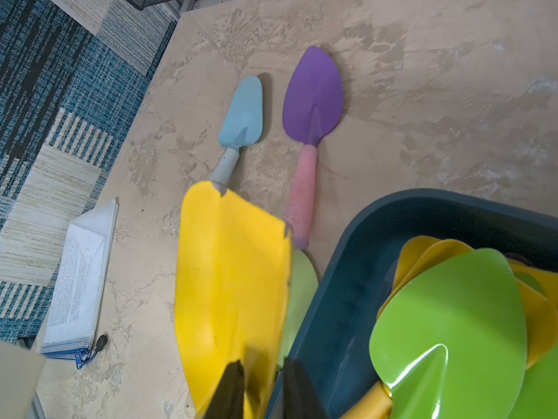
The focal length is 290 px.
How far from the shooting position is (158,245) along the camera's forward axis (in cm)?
41.0

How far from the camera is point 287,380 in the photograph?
8.4cm

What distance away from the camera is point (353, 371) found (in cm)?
23.1

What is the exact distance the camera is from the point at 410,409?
0.176m

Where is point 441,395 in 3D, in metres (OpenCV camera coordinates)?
(0.092, 0.099, 0.169)

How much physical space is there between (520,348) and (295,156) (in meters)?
0.239

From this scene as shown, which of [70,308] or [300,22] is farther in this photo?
[70,308]

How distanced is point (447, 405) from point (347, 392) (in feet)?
0.263

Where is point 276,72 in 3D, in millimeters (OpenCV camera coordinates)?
(-4, -169, 388)

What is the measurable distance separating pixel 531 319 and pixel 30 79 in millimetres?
702

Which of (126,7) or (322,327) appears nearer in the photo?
(322,327)

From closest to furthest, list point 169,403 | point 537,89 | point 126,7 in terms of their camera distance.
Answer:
point 537,89, point 169,403, point 126,7

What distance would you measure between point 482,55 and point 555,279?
18.6cm

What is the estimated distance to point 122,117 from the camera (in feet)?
2.014

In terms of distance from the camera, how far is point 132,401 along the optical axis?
34.9cm

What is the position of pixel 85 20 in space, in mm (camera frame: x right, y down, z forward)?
(-362, -327, 523)

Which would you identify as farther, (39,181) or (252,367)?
(39,181)

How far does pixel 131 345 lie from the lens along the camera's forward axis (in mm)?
379

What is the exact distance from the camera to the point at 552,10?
24.0cm

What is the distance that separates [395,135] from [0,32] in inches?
24.13

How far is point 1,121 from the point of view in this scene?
0.468m

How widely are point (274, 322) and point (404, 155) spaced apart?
22.7 centimetres

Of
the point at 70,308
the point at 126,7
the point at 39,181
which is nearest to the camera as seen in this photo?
the point at 70,308
